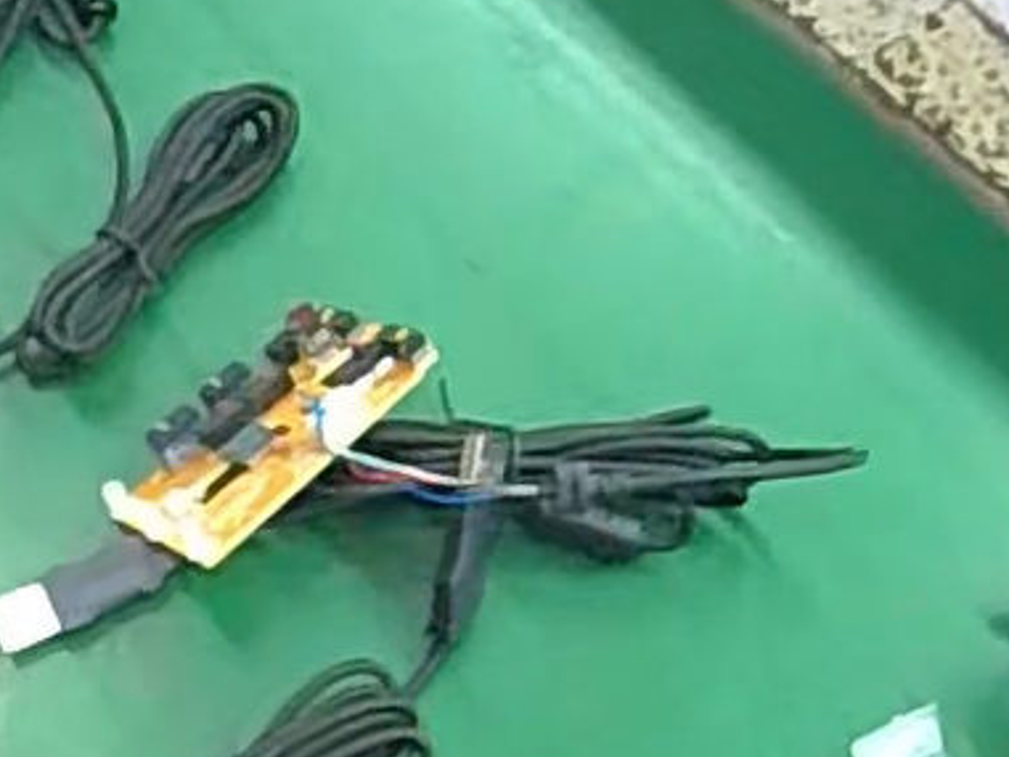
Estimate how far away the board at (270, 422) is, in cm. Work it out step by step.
Opposite edges: (140, 542), (385, 323)
Actual size ≈ 7.8 cm
Size in the image = √((385 − 140)² + (542 − 323)²) = 329 px
Focal length ≈ 1680 px
Distance from the camera = focal length × actual size / size in the image = 1680 × 7.8 / 329 = 39.8 cm
